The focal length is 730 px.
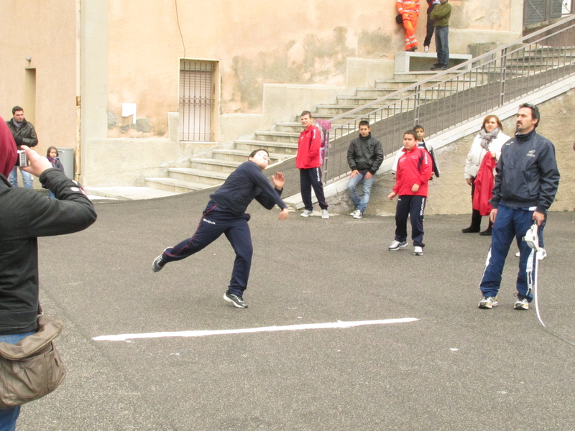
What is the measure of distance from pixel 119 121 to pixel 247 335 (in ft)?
38.8

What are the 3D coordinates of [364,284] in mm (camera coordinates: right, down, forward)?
(823, 738, 7766)

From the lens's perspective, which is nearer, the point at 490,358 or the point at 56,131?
the point at 490,358

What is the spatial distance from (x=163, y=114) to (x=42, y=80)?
329cm

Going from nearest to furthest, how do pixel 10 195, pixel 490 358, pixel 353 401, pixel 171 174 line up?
pixel 10 195 → pixel 353 401 → pixel 490 358 → pixel 171 174

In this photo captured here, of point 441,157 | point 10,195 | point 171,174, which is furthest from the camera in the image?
point 171,174

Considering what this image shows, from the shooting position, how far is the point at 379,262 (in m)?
9.04

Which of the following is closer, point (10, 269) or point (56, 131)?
point (10, 269)

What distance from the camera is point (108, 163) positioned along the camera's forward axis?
16750 mm

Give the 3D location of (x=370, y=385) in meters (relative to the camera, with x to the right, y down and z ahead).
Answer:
(0.54, 1.11, 4.76)

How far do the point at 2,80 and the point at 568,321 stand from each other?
1777 centimetres

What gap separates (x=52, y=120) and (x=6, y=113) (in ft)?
10.4

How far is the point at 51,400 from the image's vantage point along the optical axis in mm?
4422

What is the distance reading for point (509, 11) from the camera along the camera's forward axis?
20.4 m

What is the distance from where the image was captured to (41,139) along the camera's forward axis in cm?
1827

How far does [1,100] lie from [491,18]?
13.8 meters

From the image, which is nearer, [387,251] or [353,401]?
[353,401]

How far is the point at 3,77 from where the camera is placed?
20.0 metres

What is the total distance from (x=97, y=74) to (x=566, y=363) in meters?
13.4

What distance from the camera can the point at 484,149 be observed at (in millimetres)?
10977

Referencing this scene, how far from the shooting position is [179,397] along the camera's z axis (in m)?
4.48

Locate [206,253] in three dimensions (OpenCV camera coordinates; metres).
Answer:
(-1.04, 0.49, 9.42)

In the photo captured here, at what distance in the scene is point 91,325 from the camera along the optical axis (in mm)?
6004
